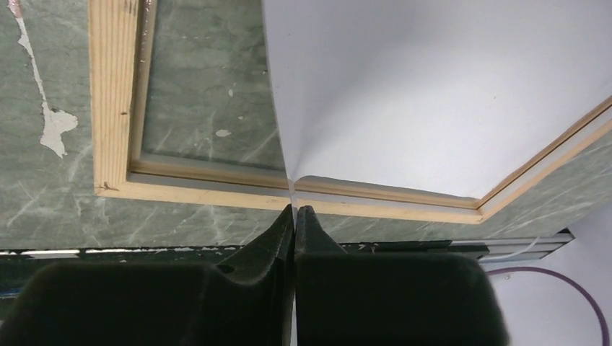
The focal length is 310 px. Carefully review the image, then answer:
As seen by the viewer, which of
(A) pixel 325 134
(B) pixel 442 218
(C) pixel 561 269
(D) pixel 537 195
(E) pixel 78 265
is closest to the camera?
(E) pixel 78 265

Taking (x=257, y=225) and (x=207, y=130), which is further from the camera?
(x=257, y=225)

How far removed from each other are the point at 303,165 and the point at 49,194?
160 millimetres

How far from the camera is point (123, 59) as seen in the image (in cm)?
12.2

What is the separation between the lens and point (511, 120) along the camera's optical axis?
226mm

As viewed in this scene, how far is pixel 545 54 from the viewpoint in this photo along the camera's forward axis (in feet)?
0.613

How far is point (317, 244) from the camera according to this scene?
93mm

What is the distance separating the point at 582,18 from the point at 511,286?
56.6cm

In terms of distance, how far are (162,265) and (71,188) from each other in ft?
0.680

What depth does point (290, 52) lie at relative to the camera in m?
0.155

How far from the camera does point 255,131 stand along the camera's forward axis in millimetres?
189

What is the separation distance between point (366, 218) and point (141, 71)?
228mm

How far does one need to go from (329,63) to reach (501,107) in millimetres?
132

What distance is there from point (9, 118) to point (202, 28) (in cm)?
10.5

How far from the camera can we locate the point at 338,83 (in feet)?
0.570

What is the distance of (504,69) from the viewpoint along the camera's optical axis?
0.189 meters

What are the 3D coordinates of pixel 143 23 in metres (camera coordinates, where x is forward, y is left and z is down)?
(0.121, 0.066, -0.058)

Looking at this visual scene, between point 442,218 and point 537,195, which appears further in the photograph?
point 537,195

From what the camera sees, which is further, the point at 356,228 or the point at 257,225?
the point at 356,228

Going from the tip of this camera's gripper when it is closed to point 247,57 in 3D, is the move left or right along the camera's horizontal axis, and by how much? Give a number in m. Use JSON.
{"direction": "left", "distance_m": 0.026}

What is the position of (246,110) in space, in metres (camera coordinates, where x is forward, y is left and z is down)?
(0.176, 0.037, -0.034)

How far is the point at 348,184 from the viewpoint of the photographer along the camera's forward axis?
0.800 ft

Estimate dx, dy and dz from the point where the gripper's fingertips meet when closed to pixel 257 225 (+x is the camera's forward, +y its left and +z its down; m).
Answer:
(0.121, 0.041, 0.028)

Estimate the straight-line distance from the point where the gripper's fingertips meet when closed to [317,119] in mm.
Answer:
66

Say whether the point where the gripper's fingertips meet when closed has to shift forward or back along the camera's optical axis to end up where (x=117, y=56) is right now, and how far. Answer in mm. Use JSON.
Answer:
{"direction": "back", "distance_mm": 29}

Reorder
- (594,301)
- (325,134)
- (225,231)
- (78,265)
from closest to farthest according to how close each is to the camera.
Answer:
(78,265) < (325,134) < (225,231) < (594,301)

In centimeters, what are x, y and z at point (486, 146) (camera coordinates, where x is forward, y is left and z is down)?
(24.3, -13.6, -1.9)
